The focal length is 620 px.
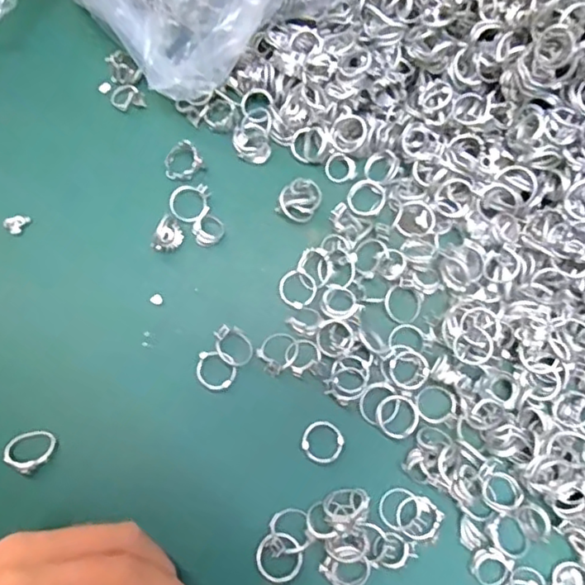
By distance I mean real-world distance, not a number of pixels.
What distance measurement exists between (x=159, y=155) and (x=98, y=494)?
0.193m

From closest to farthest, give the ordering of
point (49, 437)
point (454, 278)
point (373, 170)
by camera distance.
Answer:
point (49, 437)
point (454, 278)
point (373, 170)

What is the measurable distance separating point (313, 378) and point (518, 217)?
0.468ft

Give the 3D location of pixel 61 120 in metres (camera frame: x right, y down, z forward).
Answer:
(-0.139, -0.104, 0.371)

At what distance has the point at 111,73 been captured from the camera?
1.242 feet

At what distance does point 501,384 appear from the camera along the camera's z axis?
329 mm

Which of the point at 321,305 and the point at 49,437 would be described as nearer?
the point at 49,437

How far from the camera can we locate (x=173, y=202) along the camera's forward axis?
353 mm

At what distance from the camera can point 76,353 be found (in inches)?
12.80

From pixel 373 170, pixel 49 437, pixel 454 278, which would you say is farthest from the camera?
pixel 373 170

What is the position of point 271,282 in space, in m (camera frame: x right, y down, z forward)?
(-0.012, -0.005, 0.343)

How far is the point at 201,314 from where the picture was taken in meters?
0.336

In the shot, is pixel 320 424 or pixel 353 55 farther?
pixel 353 55

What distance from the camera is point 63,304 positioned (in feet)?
1.094

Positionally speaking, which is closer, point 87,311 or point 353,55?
point 87,311

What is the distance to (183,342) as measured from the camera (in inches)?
12.99

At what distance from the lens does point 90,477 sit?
0.304 meters

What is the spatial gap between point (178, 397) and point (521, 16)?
272 millimetres

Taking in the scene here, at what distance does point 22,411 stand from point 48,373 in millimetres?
22

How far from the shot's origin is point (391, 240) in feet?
1.167

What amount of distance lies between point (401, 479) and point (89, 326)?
0.182 m

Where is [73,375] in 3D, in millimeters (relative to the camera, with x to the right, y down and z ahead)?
(-114, 43, 320)

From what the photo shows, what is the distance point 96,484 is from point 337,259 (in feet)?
0.564
